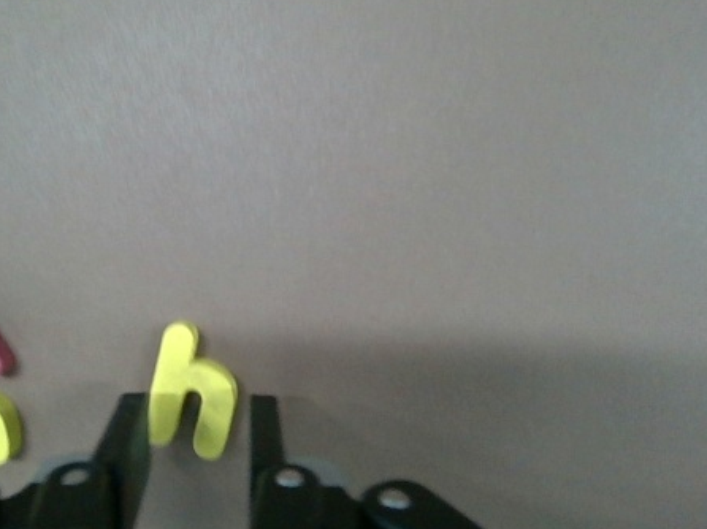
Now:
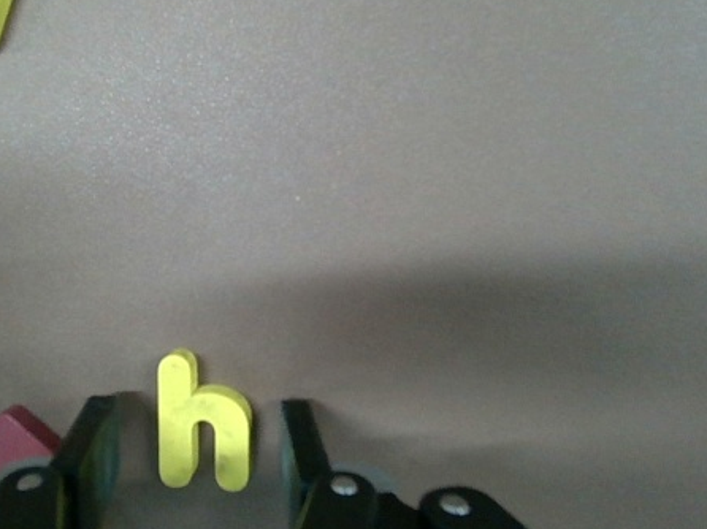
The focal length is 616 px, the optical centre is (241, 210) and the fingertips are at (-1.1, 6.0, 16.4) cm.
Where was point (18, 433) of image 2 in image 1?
out of view
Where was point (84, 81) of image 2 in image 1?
[118, 37]
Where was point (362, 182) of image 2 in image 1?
[335, 195]
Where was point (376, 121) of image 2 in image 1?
[362, 144]
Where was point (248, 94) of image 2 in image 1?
[258, 90]
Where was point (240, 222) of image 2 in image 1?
[222, 200]
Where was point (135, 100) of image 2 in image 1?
[158, 67]
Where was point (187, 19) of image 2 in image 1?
[223, 8]
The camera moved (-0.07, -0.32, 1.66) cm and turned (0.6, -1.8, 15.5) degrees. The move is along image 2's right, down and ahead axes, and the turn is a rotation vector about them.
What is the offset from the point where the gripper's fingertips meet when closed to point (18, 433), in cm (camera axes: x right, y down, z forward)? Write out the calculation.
In image 1: out of view, so can't triangulate
Depth by eye ≈ 16.0 cm
Right of the camera ≈ -5.9 cm
Down from the camera ≈ 5.9 cm
From the fingertips = (right, down, depth) - fingertips = (-5.9, 5.9, 16.0) - (-1.1, 6.0, 16.4) = (-4.8, -0.1, -0.4) cm
If I closed now, would that point be between the fingertips? maybe
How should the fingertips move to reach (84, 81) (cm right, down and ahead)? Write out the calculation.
In image 1: (118, 37)
Lens distortion: small, but there's too little parallax to triangulate reliably
Depth by eye ≈ 16.5 cm
Right of the camera = (x - centre x) * depth / focal length = (84 - 241) * 16.5 / 616 = -4.2 cm
Down from the camera = (y - centre y) * depth / focal length = (81 - 210) * 16.5 / 616 = -3.5 cm
From the fingertips = (right, down, depth) - fingertips = (-4.2, -3.5, 16.5) - (-1.1, 6.0, 16.4) = (-3.1, -9.5, 0.1) cm
If I closed now, would that point be between the fingertips? no
